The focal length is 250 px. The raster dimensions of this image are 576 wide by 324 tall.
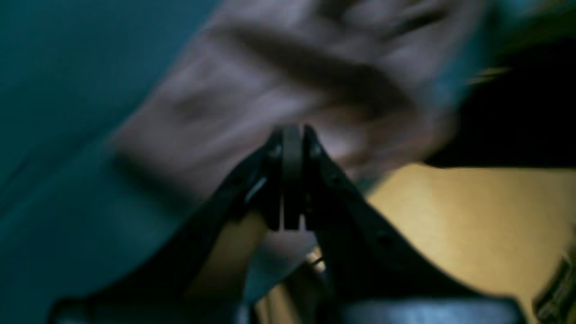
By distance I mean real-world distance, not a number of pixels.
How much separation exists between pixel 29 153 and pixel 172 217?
9.5 cm

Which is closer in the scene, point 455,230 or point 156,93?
point 156,93

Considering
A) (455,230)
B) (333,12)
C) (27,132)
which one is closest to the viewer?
(27,132)

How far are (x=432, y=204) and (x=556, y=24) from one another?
0.759 metres

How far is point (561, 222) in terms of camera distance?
48.56 inches

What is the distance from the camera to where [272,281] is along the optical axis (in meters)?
0.184

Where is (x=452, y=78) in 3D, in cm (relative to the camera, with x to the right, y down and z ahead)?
(14.5, -7.8, 22.1)

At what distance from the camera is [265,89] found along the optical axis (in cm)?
17.5

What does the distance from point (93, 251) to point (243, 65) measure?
0.161 meters

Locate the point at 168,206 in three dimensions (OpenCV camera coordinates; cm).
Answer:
(-8.5, 2.9, 16.8)

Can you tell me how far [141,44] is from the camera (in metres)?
0.165

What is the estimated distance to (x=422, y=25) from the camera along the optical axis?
0.680 feet

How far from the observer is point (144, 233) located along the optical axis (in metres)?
0.165

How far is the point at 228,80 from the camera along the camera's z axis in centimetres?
17.4

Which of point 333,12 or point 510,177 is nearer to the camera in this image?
point 333,12

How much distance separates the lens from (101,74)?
16.0cm

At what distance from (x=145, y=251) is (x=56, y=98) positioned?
114 mm
